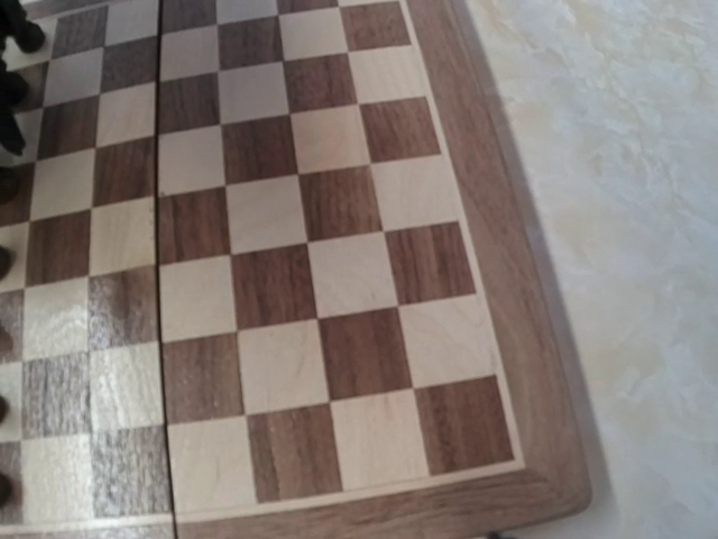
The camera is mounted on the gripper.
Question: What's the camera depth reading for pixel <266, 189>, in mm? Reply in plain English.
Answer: Seen from the camera, pixel <266, 189> lies at a depth of 227 millimeters.

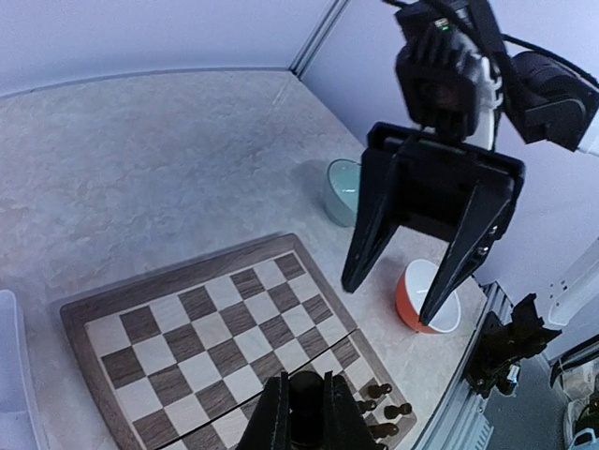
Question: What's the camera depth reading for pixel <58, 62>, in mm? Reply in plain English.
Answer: Seen from the camera, pixel <58, 62> lies at a depth of 380 millimeters.

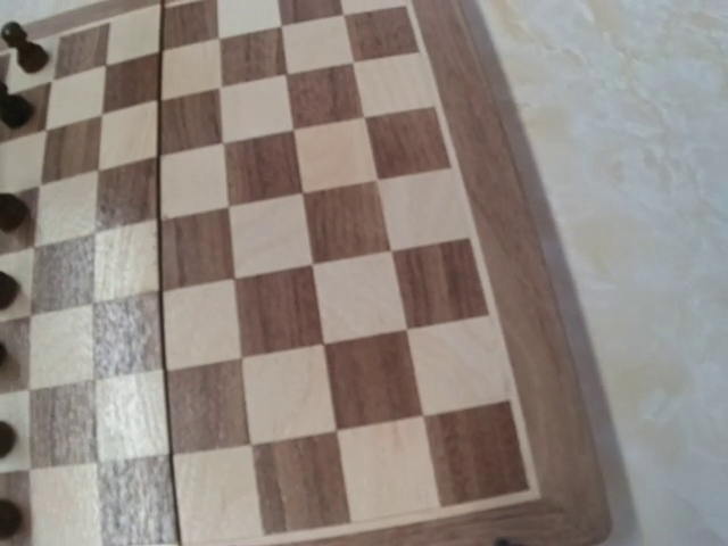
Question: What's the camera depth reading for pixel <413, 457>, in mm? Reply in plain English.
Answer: Seen from the camera, pixel <413, 457> lies at a depth of 187 millimeters.

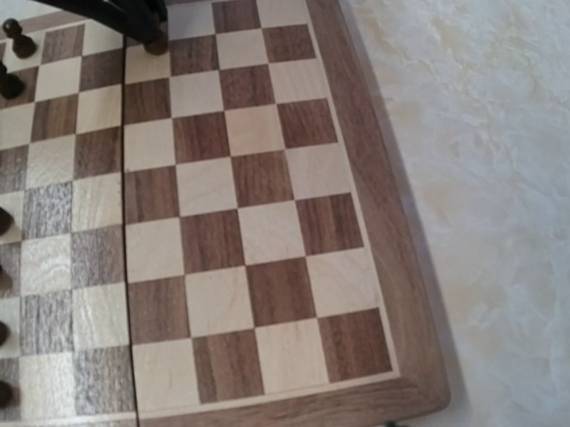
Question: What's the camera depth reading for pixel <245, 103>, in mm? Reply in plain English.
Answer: Seen from the camera, pixel <245, 103> lies at a depth of 256 millimeters.

